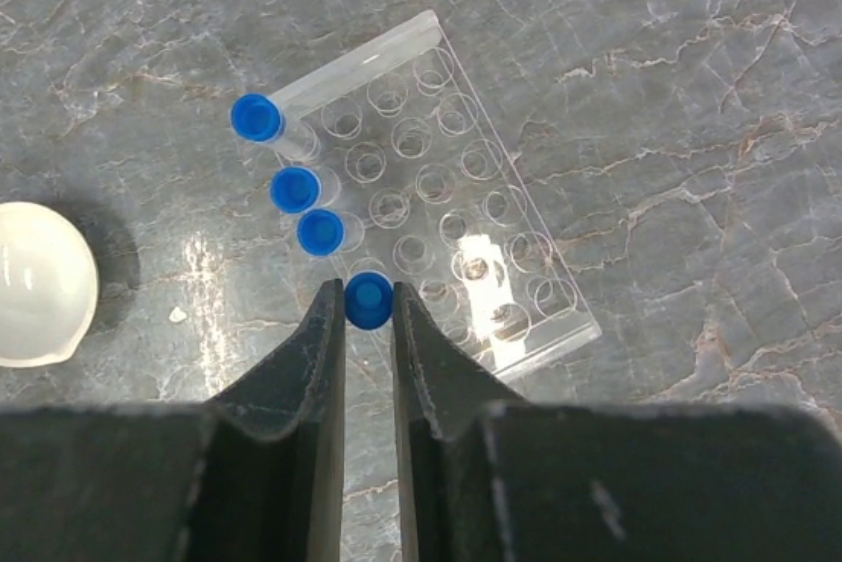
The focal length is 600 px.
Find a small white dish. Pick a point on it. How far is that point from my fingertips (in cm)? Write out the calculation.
Where the fingertips would meet: pixel (371, 297), depth: about 14.9 cm
Small white dish: pixel (14, 273), depth: about 24.4 cm
Ahead = object depth - fingertip depth = 24.4 - 14.9 = 9.5 cm
Right of the fingertips: about -14.9 cm
Down from the fingertips: about 0.4 cm
Distance = sqrt(ahead^2 + right^2 + down^2) = sqrt(9.5^2 + (-14.9)^2 + 0.4^2) = 17.7 cm
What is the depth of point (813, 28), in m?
0.243
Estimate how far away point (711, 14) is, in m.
0.244
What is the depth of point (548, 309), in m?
0.246
